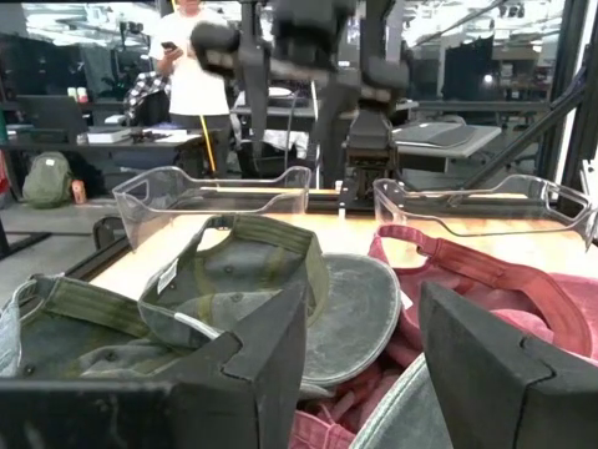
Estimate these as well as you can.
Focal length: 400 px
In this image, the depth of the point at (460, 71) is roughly 11 ft.
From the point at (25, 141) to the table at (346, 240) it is 8 ft.
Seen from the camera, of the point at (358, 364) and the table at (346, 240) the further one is the table at (346, 240).
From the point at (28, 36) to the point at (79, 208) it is 5 ft.
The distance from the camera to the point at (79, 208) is 13 ft.
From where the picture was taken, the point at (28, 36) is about 13 ft away.
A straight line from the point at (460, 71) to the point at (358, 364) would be 12 ft long.
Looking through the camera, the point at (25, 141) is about 7 ft away.
